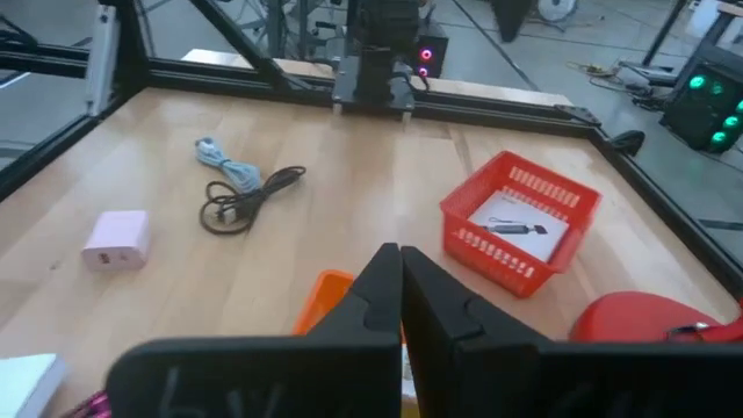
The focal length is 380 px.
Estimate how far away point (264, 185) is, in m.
0.42
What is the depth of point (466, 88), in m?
0.73
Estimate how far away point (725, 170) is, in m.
2.65
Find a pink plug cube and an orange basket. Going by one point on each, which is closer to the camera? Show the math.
Pink plug cube: at (114, 251), depth ≈ 29.9 cm
Orange basket: at (512, 175), depth ≈ 43.7 cm
Depths: 29.9 < 43.7
Answer: pink plug cube
